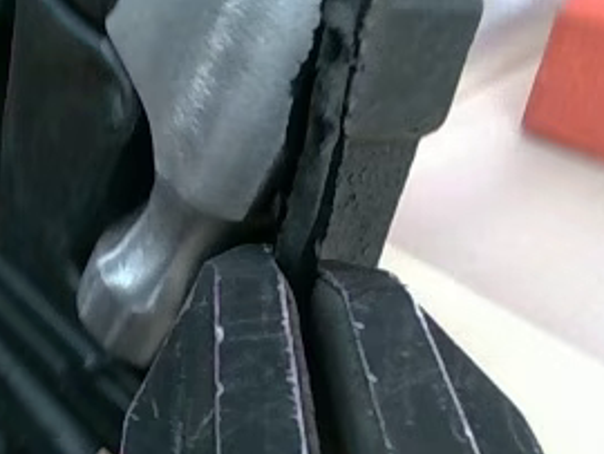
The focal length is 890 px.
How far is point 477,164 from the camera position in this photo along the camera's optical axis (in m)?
0.292

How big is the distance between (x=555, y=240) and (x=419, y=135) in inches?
7.36

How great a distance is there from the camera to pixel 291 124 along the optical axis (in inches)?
3.10

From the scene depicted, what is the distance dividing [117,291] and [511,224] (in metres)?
0.190

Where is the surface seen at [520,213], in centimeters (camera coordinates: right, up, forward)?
(6.5, 0.4, 27.0)

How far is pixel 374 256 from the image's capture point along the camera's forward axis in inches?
3.46

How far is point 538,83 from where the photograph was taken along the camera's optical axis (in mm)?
302

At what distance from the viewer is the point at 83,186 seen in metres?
0.095

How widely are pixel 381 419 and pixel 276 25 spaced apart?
0.112ft

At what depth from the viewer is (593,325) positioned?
227 millimetres

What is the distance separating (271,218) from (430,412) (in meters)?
0.031

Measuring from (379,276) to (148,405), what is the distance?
2.5 centimetres

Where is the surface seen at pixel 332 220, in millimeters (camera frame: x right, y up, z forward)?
(3, 1, 80)

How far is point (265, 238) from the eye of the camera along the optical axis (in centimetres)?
8.7

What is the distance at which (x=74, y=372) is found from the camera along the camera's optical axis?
101 millimetres

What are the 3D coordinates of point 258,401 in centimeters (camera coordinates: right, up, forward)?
(-0.3, -1.2, 6.0)

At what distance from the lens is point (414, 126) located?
81mm
